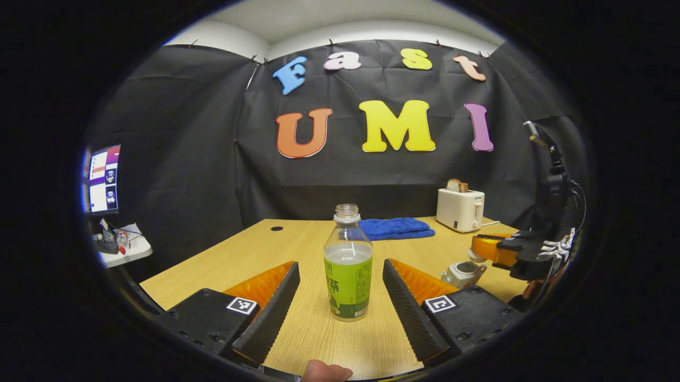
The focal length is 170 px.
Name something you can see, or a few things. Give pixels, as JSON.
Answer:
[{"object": "small white teapot", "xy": [461, 272]}, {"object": "clear bottle", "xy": [348, 265]}, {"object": "monitor", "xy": [101, 180]}]

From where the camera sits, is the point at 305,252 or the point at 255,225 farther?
the point at 255,225

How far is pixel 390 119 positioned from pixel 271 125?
0.60m

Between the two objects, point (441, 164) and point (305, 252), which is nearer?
point (305, 252)

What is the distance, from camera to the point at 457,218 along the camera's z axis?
49.3cm

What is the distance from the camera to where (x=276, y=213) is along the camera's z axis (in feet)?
2.65

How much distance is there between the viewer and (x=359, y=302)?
179 mm

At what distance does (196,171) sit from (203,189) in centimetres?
10.9

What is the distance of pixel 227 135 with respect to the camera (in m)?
0.74

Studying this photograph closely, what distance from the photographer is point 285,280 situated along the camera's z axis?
10.8 cm

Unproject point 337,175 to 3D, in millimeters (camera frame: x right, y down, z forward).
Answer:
(-12, -96, 731)

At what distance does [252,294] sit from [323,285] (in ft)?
0.82

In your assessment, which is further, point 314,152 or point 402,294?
point 314,152

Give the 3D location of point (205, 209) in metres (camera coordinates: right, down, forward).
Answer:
(-0.658, 0.080, 0.639)

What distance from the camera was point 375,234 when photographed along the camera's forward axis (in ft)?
1.74

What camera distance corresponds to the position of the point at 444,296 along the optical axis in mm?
66

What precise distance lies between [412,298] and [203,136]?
1013 mm

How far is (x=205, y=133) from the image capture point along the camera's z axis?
62.4cm
